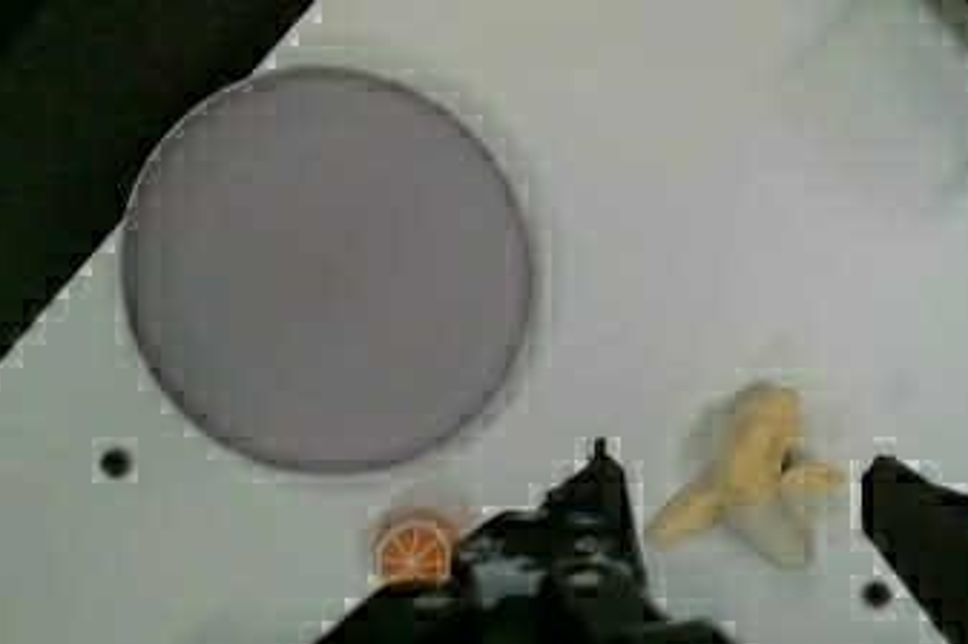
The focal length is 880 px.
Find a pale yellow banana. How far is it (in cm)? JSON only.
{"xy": [742, 475], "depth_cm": 55.8}
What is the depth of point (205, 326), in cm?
54.3
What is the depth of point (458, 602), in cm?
10.5
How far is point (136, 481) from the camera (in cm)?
56.9
